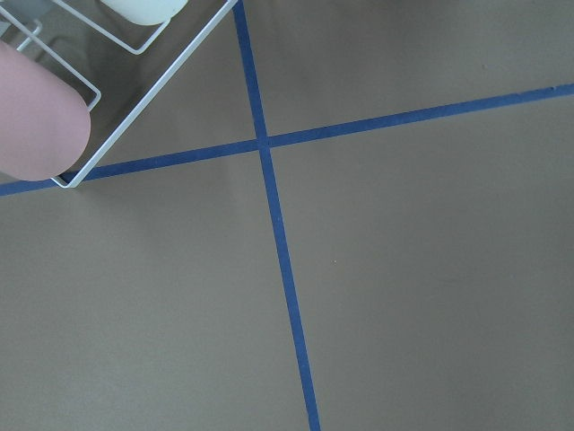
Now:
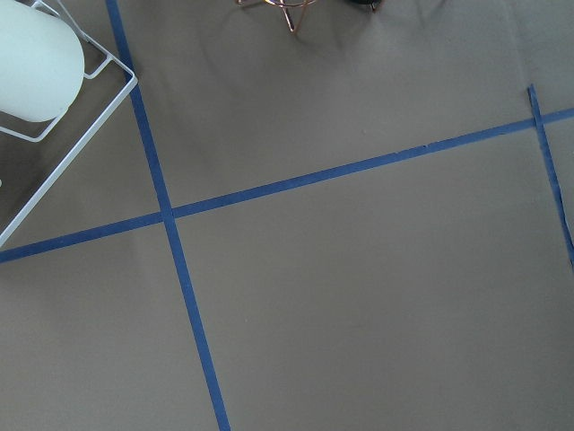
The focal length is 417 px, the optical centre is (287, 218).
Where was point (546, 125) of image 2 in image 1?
out of view
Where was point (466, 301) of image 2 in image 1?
out of view
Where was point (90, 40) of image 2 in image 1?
out of view
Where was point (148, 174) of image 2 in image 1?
[246, 98]
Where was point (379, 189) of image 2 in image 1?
[495, 133]
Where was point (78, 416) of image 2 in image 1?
[162, 337]
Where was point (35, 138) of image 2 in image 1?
[136, 50]
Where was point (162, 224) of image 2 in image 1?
[257, 152]
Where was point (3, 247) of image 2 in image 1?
[99, 163]
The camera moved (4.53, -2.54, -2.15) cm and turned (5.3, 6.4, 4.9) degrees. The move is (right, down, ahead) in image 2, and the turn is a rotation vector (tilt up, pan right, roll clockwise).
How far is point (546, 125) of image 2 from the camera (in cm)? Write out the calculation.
In image 1: out of view, so can't triangulate
Depth ~ 45.2 cm
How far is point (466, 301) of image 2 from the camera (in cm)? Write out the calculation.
In image 1: out of view, so can't triangulate
Depth ~ 43.2 cm
